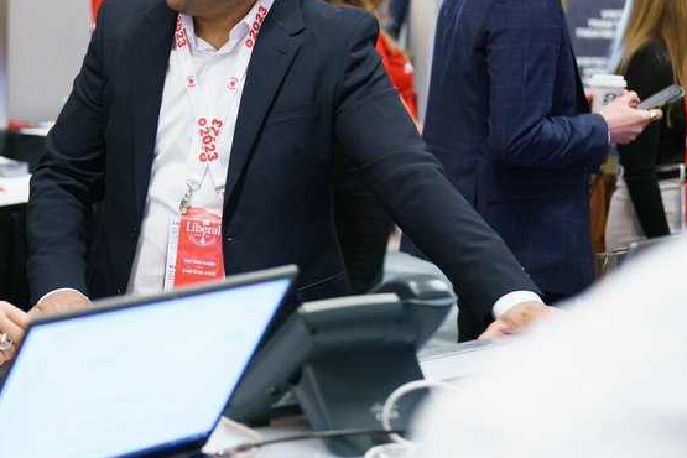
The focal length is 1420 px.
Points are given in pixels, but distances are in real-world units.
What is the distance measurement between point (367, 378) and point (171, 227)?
65 cm

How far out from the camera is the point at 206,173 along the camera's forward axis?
2421mm

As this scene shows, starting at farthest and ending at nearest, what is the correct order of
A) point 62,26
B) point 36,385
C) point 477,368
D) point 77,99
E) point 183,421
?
1. point 62,26
2. point 77,99
3. point 477,368
4. point 183,421
5. point 36,385

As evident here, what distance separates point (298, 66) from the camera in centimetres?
246

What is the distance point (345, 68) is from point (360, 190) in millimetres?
2146

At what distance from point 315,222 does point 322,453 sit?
719mm

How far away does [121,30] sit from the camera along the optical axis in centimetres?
254

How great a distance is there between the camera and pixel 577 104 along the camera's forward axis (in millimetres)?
3579

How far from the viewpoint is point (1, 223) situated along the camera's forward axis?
4245mm

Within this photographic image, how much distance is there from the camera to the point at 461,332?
11.6 feet

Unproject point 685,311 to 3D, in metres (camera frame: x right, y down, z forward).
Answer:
(0.13, 0.03, 0.54)

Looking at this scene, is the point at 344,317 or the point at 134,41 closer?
the point at 344,317

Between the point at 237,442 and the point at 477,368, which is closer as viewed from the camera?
the point at 237,442

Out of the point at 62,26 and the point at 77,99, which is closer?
the point at 77,99

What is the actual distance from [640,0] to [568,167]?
1558mm

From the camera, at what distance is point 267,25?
250 cm

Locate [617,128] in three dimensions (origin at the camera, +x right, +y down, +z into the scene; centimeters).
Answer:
(68, -25, 364)

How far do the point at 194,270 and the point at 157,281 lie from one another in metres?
0.09

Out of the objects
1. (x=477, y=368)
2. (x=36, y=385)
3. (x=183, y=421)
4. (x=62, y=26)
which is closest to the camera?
(x=36, y=385)

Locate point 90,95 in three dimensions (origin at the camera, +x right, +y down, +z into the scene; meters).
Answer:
(-0.46, -0.24, 2.56)

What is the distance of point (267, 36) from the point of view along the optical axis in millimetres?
2481

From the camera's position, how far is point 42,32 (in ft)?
23.6

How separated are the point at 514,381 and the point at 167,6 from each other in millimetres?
2089
